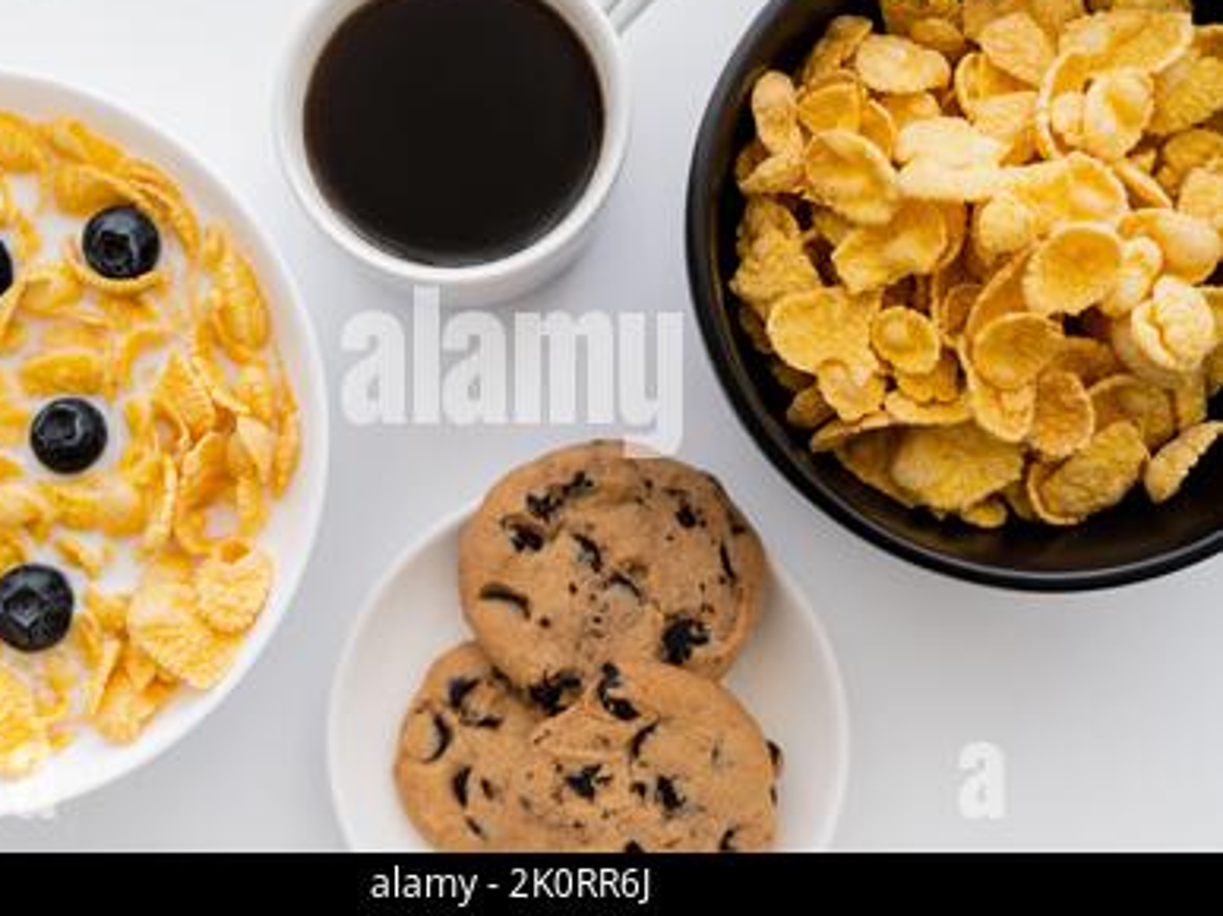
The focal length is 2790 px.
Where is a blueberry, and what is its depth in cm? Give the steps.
Position in the image: (30, 608)
Edges: (7, 642), (55, 570)
Apparent size = √((55 - 7)² + (642 - 570)²) = 87 px
Actual size ≈ 2.2 cm
Distance = focal length · actual size / apparent size = 2790 · 2.2 / 87 = 70.6 cm
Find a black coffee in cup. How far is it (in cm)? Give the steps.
Position in the image: (453, 121)
Edges: (308, 150), (598, 90)
Apparent size = √((598 - 308)² + (150 - 90)²) = 296 px
Actual size ≈ 7.4 cm
Distance = focal length · actual size / apparent size = 2790 · 7.4 / 296 = 69.8 cm
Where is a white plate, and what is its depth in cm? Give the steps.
Position in the image: (437, 623)
Edges: (336, 687), (842, 712)
Apparent size = √((842 - 336)² + (712 - 687)²) = 507 px
Actual size ≈ 13.5 cm
Distance = focal length · actual size / apparent size = 2790 · 13.5 / 507 = 74.3 cm
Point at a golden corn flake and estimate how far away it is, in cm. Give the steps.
Position in the image: (1091, 475)
Edges: (1041, 513), (1142, 440)
Apparent size = √((1142 - 1041)² + (513 - 440)²) = 125 px
Actual size ≈ 3.0 cm
Distance = focal length · actual size / apparent size = 2790 · 3.0 / 125 = 67.0 cm
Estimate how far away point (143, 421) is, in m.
0.721
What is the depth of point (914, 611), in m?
0.758
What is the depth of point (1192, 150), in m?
0.675
